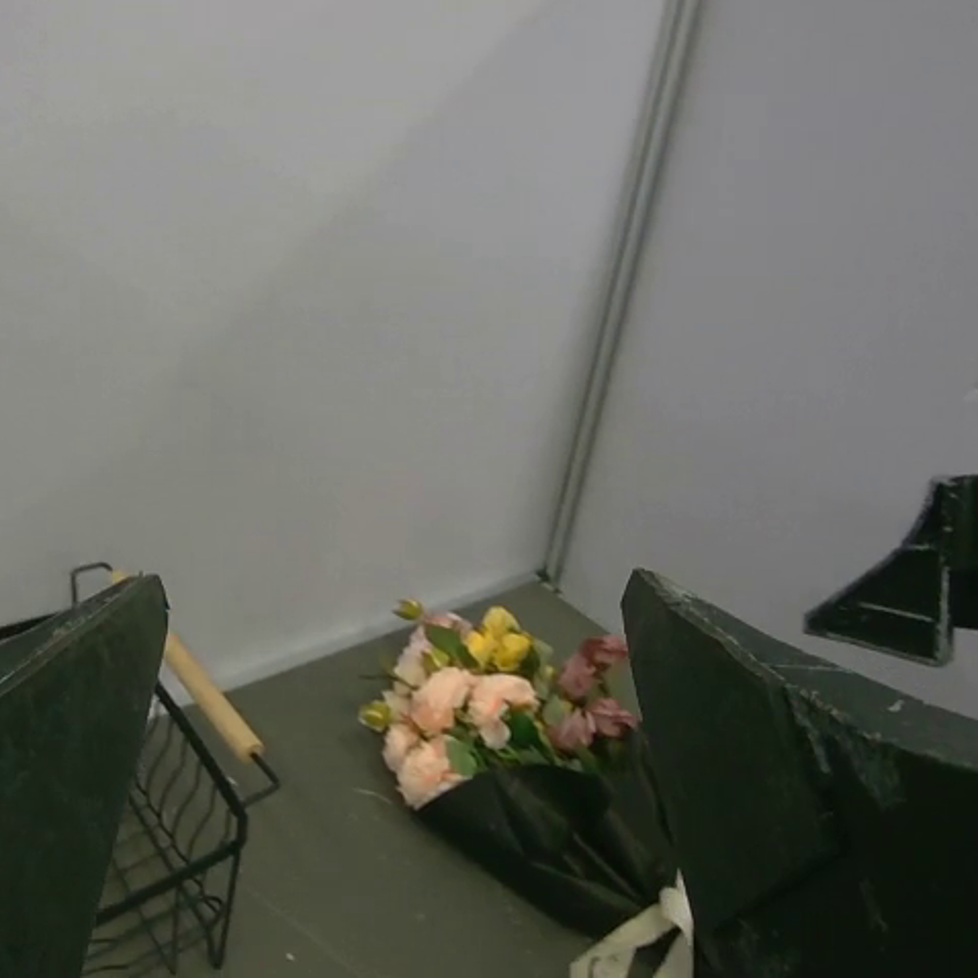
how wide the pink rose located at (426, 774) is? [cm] 5.0 cm
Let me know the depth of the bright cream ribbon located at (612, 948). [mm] 622 mm
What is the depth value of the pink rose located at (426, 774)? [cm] 73.6 cm
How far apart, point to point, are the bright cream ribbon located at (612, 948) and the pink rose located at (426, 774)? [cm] 20.5 cm
